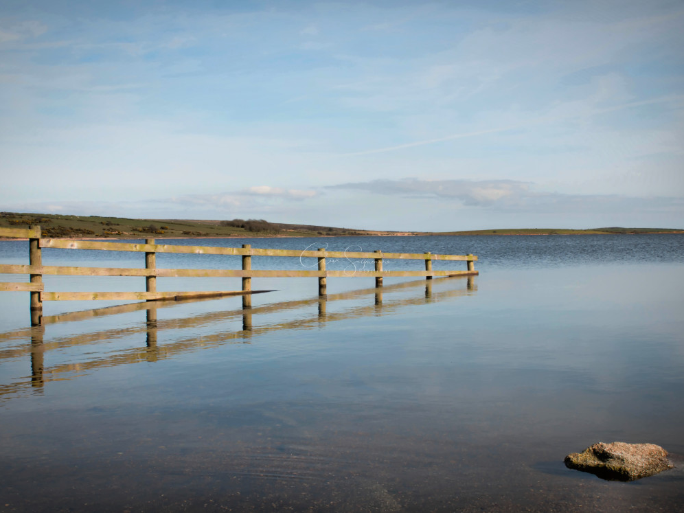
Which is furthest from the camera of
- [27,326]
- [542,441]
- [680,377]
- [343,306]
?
[343,306]

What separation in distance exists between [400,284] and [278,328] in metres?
12.2

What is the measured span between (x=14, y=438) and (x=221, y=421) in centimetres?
185

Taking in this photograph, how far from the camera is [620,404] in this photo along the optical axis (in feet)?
21.3

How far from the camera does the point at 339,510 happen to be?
162 inches

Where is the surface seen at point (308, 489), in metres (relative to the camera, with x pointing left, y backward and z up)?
(0.25, -4.42, -1.74)

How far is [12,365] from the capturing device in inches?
334

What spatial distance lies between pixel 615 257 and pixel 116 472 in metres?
53.6

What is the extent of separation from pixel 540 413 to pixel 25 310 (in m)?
13.7

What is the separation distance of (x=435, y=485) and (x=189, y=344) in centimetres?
646

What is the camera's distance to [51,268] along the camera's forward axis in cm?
1360

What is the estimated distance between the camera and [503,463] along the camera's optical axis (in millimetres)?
4871

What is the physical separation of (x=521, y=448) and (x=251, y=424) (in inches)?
100.0

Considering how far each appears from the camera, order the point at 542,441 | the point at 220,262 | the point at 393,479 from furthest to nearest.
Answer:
the point at 220,262 → the point at 542,441 → the point at 393,479

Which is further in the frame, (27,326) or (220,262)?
(220,262)

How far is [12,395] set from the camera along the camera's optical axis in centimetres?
686

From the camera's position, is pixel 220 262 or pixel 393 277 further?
pixel 220 262

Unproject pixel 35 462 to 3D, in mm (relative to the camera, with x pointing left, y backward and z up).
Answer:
(2524, -4893, -1697)

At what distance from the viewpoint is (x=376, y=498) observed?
14.1ft

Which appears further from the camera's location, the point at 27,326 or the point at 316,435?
the point at 27,326

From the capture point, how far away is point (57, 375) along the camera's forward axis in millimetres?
7783

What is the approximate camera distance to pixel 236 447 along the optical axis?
5.21 meters

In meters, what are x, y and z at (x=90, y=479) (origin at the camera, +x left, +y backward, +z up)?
(1.94, -4.59, -1.72)
